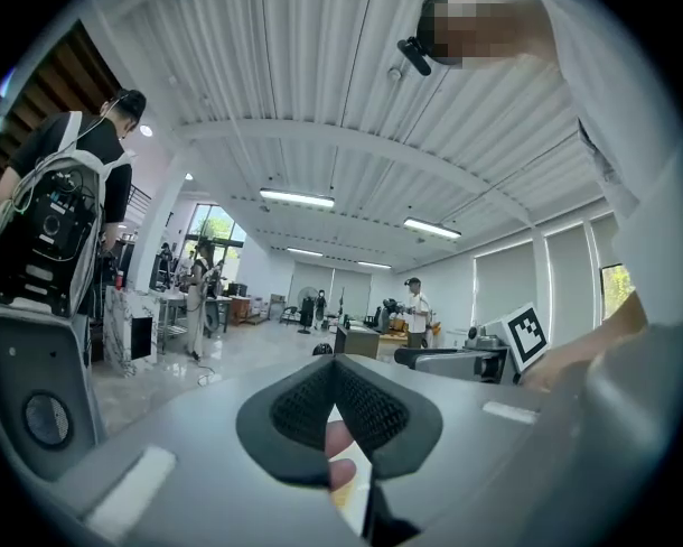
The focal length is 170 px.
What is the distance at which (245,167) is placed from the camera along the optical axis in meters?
2.157

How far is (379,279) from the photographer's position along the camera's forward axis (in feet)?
17.956

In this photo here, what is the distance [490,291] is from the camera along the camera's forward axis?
3.026 meters

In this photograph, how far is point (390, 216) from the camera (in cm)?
322.8

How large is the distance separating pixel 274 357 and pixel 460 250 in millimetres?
4724

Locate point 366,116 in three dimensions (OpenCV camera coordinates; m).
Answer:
(0.262, -1.562, 1.302)

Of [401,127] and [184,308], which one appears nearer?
[401,127]

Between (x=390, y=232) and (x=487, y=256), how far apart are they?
2.394 m

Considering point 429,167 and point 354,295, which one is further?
point 354,295

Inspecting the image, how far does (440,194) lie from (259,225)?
14.669ft

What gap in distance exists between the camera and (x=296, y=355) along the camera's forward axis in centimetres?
293.3

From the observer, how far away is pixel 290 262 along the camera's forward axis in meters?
5.265

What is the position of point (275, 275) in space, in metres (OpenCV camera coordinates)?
(-2.114, 0.057, 5.228)

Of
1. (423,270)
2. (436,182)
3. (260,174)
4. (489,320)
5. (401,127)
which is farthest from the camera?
(423,270)

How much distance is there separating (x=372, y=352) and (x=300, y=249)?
372.7 centimetres

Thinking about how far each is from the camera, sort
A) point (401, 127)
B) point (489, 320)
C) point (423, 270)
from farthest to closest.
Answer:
1. point (423, 270)
2. point (489, 320)
3. point (401, 127)

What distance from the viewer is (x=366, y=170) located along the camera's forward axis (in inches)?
82.78

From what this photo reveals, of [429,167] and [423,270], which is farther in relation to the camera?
[423,270]

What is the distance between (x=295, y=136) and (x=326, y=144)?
1.455 ft

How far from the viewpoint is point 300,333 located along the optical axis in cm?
485.7

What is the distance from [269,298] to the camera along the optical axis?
5.180 meters

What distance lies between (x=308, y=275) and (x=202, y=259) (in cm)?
353.4

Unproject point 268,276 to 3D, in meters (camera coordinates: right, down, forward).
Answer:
(-2.372, 0.094, 5.189)
